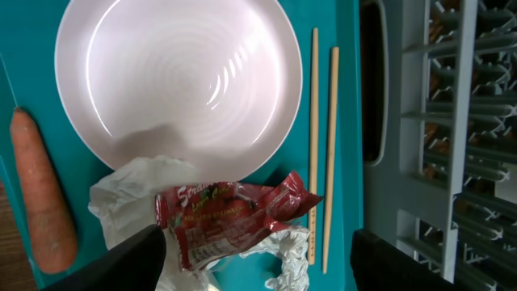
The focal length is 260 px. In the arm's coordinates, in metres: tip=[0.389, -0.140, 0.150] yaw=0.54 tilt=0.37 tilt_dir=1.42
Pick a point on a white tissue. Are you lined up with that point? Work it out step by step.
White tissue: pixel (286, 245)
Going straight down, the gripper lands at: (219, 155)
Offset right in the image ≈ 0.050 m
Offset up in the image ≈ -0.068 m
Image right, in the arm's axes = (cos(yaw), sin(yaw)) = (cos(0.54), sin(0.54)) = (0.858, 0.514)
Image up, in the arm's axes = (-sin(yaw), cos(yaw)) = (-0.514, 0.858)
Move = offset right * image right + offset up * image up = 0.050 * (0.858, 0.514) + (-0.068) * (-0.514, 0.858) = (0.078, -0.033) m
Goal = tip + move = (0.389, -0.140) + (0.078, -0.033) = (0.467, -0.173) m
Distance to move = sqrt(0.078^2 + (-0.033)^2) = 0.085 m
Lined up (within 0.02 m)? 0.085 >= 0.02, so no
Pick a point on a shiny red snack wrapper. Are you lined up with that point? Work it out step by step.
Shiny red snack wrapper: pixel (221, 215)
Going straight down, the gripper lands at: (219, 155)
Offset right in the image ≈ -0.002 m
Offset up in the image ≈ -0.042 m
Image right, in the arm's axes = (cos(yaw), sin(yaw)) = (cos(0.54), sin(0.54)) = (0.858, 0.514)
Image up, in the arm's axes = (-sin(yaw), cos(yaw)) = (-0.514, 0.858)
Move = offset right * image right + offset up * image up = -0.002 * (0.858, 0.514) + (-0.042) * (-0.514, 0.858) = (0.020, -0.037) m
Goal = tip + move = (0.389, -0.140) + (0.020, -0.037) = (0.409, -0.177) m
Distance to move = sqrt(0.020^2 + (-0.037)^2) = 0.042 m
Lined up (within 0.02 m)? 0.042 >= 0.02, so no
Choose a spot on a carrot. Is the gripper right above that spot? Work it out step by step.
Carrot: pixel (52, 234)
Going straight down, the gripper lands at: (219, 155)
Offset right in the image ≈ -0.128 m
Offset up in the image ≈ -0.053 m
Image right, in the arm's axes = (cos(yaw), sin(yaw)) = (cos(0.54), sin(0.54)) = (0.858, 0.514)
Image up, in the arm's axes = (-sin(yaw), cos(yaw)) = (-0.514, 0.858)
Move = offset right * image right + offset up * image up = -0.128 * (0.858, 0.514) + (-0.053) * (-0.514, 0.858) = (-0.083, -0.111) m
Goal = tip + move = (0.389, -0.140) + (-0.083, -0.111) = (0.306, -0.251) m
Distance to move = sqrt((-0.083)^2 + (-0.111)^2) = 0.139 m
Lined up (within 0.02 m)? 0.139 >= 0.02, so no
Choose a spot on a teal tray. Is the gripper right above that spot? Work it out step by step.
Teal tray: pixel (29, 16)
Going straight down, the gripper lands at: (219, 155)
Offset right in the image ≈ -0.137 m
Offset up in the image ≈ 0.109 m
Image right, in the arm's axes = (cos(yaw), sin(yaw)) = (cos(0.54), sin(0.54)) = (0.858, 0.514)
Image up, in the arm's axes = (-sin(yaw), cos(yaw)) = (-0.514, 0.858)
Move = offset right * image right + offset up * image up = -0.137 * (0.858, 0.514) + 0.109 * (-0.514, 0.858) = (-0.174, 0.023) m
Goal = tip + move = (0.389, -0.140) + (-0.174, 0.023) = (0.215, -0.117) m
Distance to move = sqrt((-0.174)^2 + 0.023^2) = 0.176 m
Lined up (within 0.02 m)? 0.176 >= 0.02, so no
